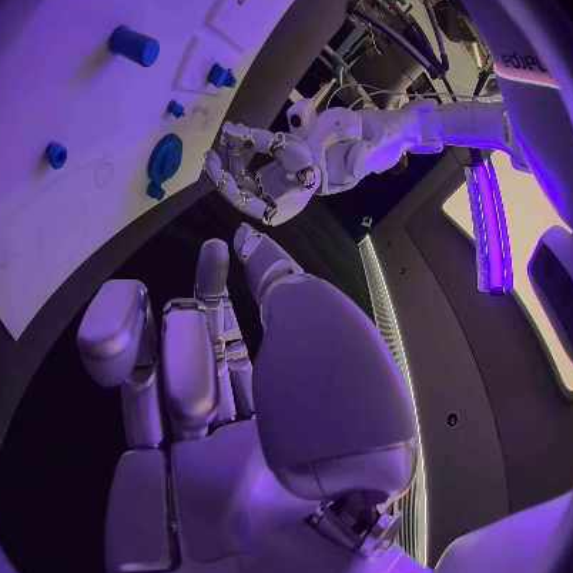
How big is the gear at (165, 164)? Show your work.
True size ~ 4.9 cm
Endpoints: (165, 136), (165, 180)
Apparent size = 180 - 136 = 44 px
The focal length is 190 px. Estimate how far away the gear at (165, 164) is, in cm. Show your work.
Distance from the camera = focal length * true size / apparent size = 190 * 4.9 / 44 = 21.2 cm
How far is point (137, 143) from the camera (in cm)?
15.2
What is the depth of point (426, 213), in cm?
193.2
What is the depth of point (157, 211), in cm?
30.8
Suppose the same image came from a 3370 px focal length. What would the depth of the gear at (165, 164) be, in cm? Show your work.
Distance from the camera = focal length * true size / apparent size = 3370 * 4.9 / 44 = 375.3 cm
